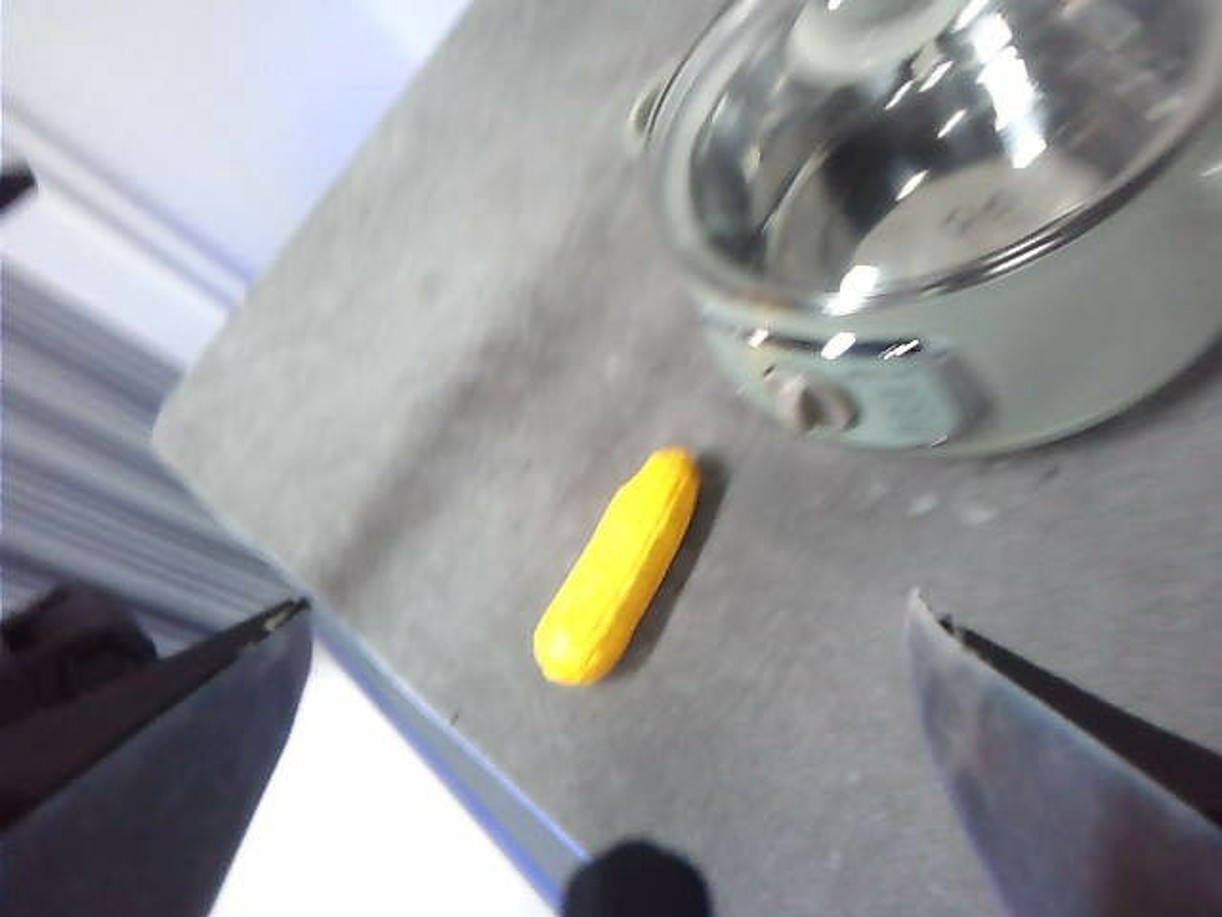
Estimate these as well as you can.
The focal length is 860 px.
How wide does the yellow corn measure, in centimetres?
The span of the yellow corn from edge to edge is 4.1 cm.
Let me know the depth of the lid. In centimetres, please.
Along the camera's viewing axis, the lid is 45.3 cm out.
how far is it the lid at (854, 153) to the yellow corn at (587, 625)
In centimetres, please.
The distance separating the lid at (854, 153) and the yellow corn at (587, 625) is roughly 28.0 cm.
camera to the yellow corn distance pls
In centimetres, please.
In camera coordinates, the yellow corn has a depth of 41.9 cm.
